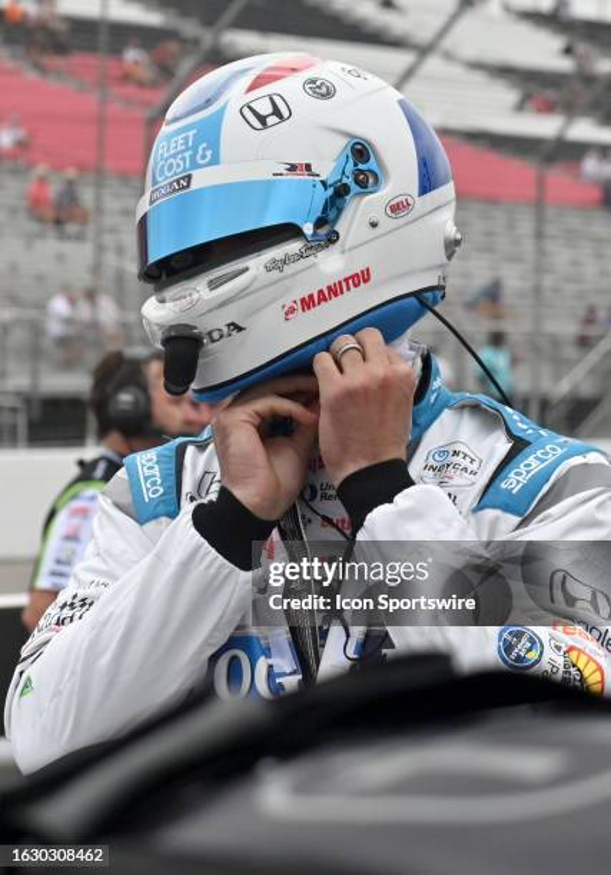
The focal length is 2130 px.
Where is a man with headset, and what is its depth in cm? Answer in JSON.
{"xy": [119, 438], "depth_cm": 320.1}
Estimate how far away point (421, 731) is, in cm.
98.1
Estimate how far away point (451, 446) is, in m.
1.50
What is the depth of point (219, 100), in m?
1.51
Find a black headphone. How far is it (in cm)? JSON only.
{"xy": [129, 399], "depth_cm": 319.1}
